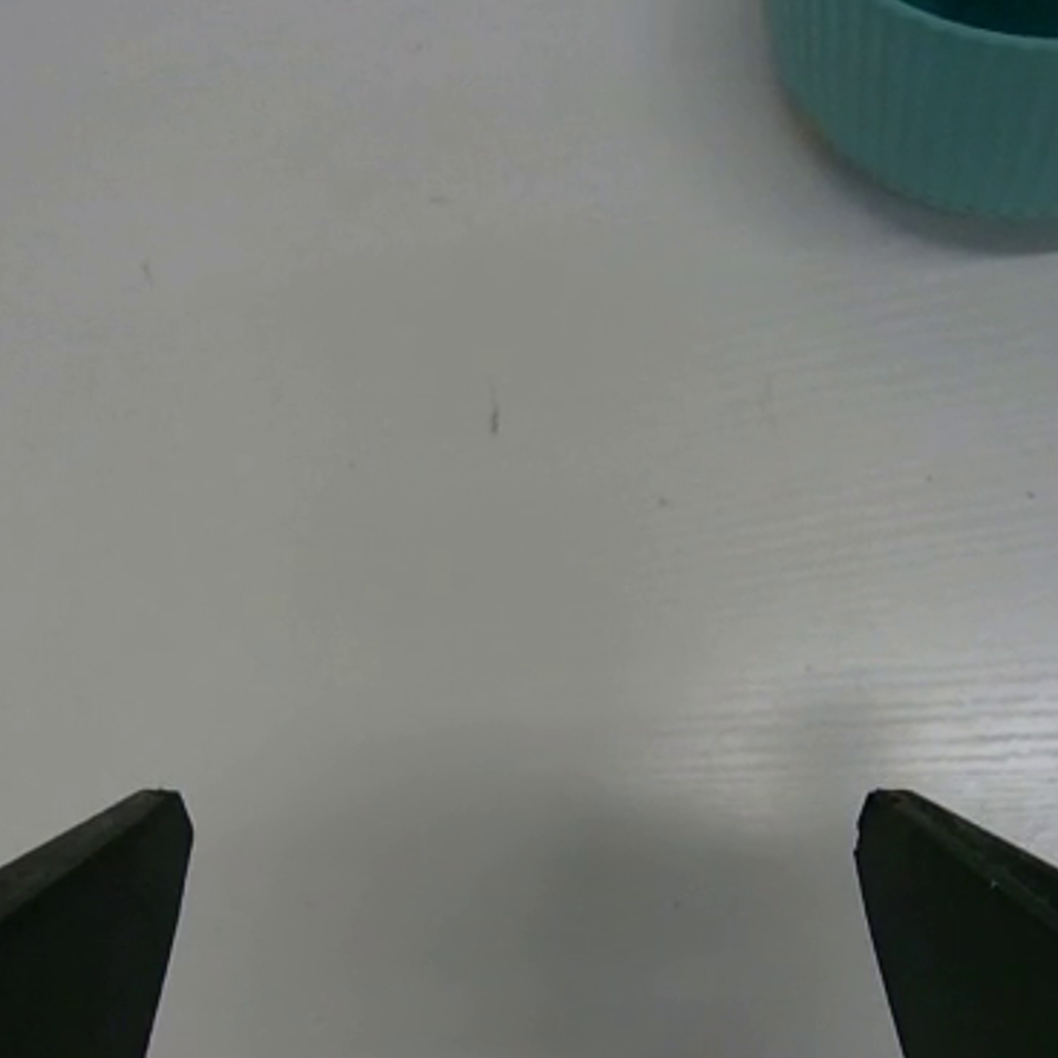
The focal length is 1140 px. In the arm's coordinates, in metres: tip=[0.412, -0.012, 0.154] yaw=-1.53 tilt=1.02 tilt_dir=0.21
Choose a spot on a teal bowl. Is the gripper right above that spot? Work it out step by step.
Teal bowl: at (990, 79)
Where the gripper would land: (688, 818)
Error right in the image ≈ 0.077 m
Error up in the image ≈ 0.150 m
Image right, in the arm's axes = (cos(yaw), sin(yaw)) = (cos(-1.53), sin(-1.53)) = (0.041, -0.999)
Image up, in the arm's axes = (-sin(yaw), cos(yaw)) = (0.999, 0.041)
Move = error right * image right + error up * image up = 0.077 * (0.041, -0.999) + 0.150 * (0.999, 0.041) = (0.153, -0.071) m
New position = tip + move = (0.412, -0.012) + (0.153, -0.071) = (0.565, -0.083) m
Length of the move = sqrt(0.153^2 + (-0.071)^2) = 0.169 m
Lined up (within 0.02 m)? 0.169 >= 0.02, so no
